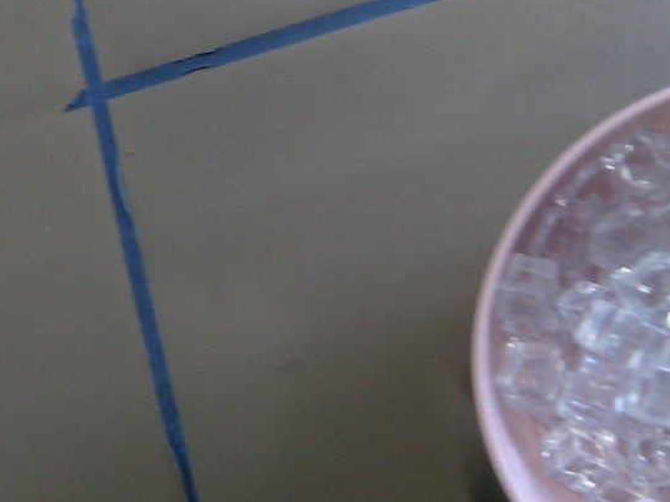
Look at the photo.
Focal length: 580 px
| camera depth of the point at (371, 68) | 12.0 inches |
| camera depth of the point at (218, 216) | 12.4 inches |
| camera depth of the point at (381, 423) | 12.1 inches |
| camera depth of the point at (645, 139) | 8.8 inches |
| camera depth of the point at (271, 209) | 12.2 inches |
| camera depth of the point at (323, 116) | 12.1 inches |
